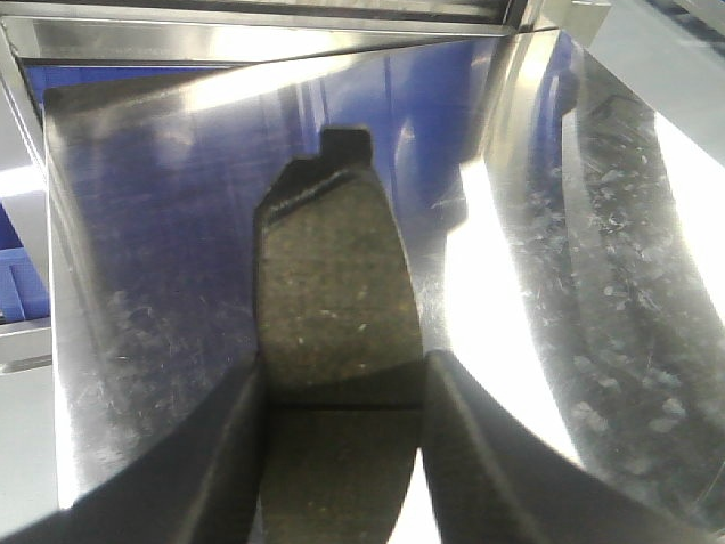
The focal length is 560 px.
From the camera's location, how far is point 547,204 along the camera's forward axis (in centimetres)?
49.9

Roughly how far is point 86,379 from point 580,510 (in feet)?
1.14

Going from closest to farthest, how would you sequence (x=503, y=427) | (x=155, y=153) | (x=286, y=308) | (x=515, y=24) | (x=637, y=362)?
1. (x=503, y=427)
2. (x=286, y=308)
3. (x=637, y=362)
4. (x=155, y=153)
5. (x=515, y=24)

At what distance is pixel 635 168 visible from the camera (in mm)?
541

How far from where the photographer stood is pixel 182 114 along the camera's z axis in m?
0.48

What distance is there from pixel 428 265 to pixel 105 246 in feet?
0.78

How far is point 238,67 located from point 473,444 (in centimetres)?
52.1

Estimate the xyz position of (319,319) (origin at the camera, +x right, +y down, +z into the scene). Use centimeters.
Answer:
(-0.8, 0.9, 11.0)

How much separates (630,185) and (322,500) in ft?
1.64

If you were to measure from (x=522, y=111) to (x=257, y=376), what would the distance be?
55.8cm

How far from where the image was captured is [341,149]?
0.12 meters

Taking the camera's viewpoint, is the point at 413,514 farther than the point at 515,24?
No

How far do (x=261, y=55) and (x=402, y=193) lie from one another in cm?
19.8

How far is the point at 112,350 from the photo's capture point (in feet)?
1.20

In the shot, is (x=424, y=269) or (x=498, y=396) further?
(x=424, y=269)

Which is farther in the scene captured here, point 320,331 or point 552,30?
point 552,30

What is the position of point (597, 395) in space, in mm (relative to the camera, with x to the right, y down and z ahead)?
(156, 81, 383)

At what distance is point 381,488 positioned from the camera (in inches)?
4.53

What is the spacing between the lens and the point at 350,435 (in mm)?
112

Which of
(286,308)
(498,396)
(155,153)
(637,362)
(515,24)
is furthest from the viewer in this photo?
(515,24)

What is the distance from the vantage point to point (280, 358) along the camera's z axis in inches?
4.29

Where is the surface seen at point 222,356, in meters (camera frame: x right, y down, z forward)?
(-0.092, 0.056, 0.372)

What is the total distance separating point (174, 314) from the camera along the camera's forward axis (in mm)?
389
